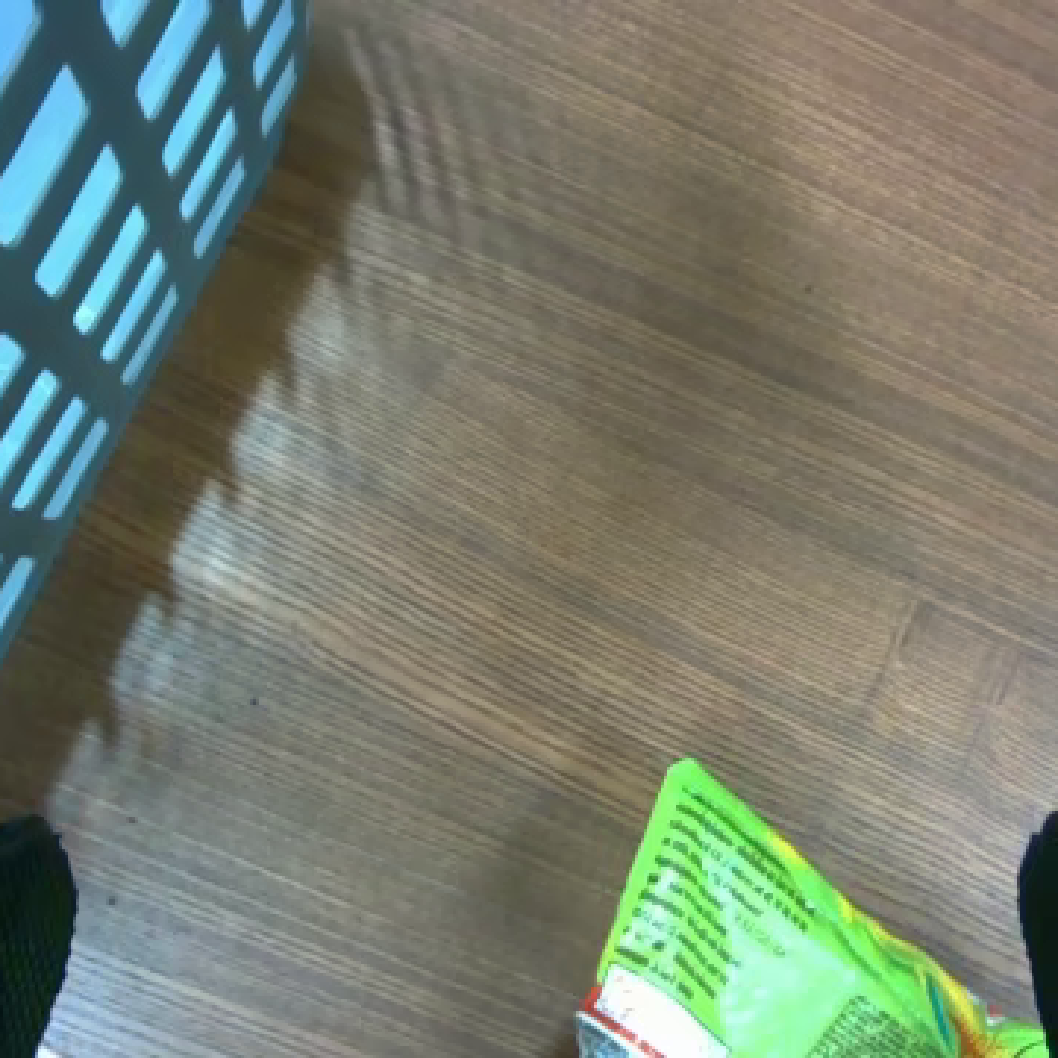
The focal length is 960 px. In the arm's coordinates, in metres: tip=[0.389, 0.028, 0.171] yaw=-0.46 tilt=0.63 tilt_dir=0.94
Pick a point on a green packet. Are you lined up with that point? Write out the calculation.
Green packet: pixel (747, 968)
Where the gripper would land if it went straight down: (473, 749)
Gap right in the picture ≈ 0.072 m
Gap up in the picture ≈ -0.055 m
Picture right, in the arm's axes = (cos(yaw), sin(yaw)) = (cos(-0.46), sin(-0.46)) = (0.896, -0.444)
Picture up, in the arm's axes = (-sin(yaw), cos(yaw)) = (0.444, 0.896)
Move = gap right × picture right + gap up × picture up = 0.072 × (0.896, -0.444) + (-0.055) × (0.444, 0.896) = (0.040, -0.081) m
Goal = tip + move = (0.389, 0.028) + (0.040, -0.081) = (0.429, -0.053) m
Length of the move = √(0.040² + (-0.081)²) = 0.090 m
Lined up (within 0.02 m)? 0.090 ≥ 0.02, so no
